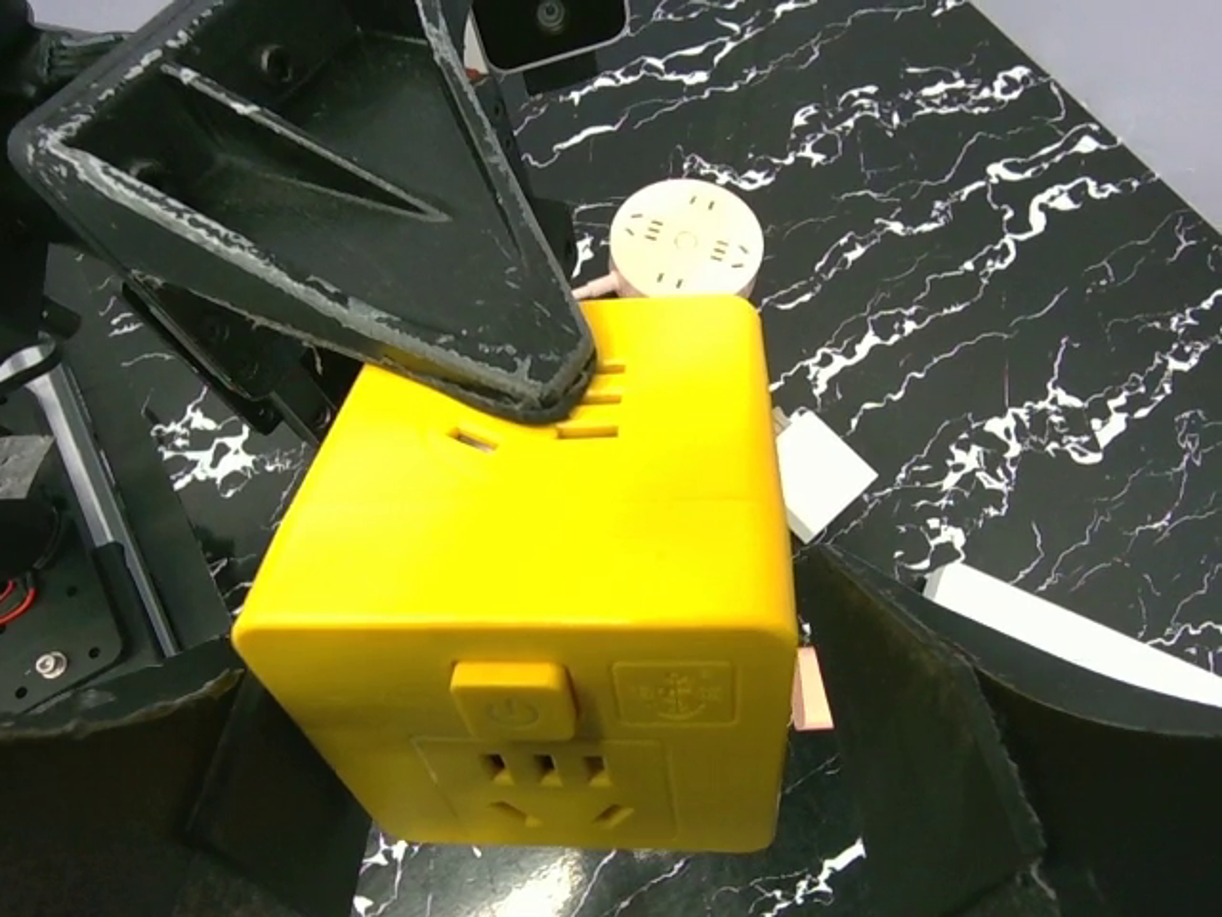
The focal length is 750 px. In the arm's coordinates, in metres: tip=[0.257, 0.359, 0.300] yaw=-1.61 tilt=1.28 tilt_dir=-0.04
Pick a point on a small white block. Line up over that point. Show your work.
Small white block: pixel (825, 476)
Going straight down, the gripper lands at: (609, 564)
Error right in the image ≈ 0.122 m
Error up in the image ≈ 0.124 m
Image right, in the arm's axes = (cos(yaw), sin(yaw)) = (cos(-1.61), sin(-1.61)) = (-0.039, -0.999)
Image up, in the arm's axes = (-sin(yaw), cos(yaw)) = (0.999, -0.039)
Move = error right × image right + error up × image up = 0.122 × (-0.039, -0.999) + 0.124 × (0.999, -0.039) = (0.119, -0.127) m
Goal = tip + move = (0.257, 0.359) + (0.119, -0.127) = (0.376, 0.232) m
Length of the move = √(0.119² + (-0.127)²) = 0.174 m
Lined up to begin with (within 0.02 m)? 0.174 ≥ 0.02, so no
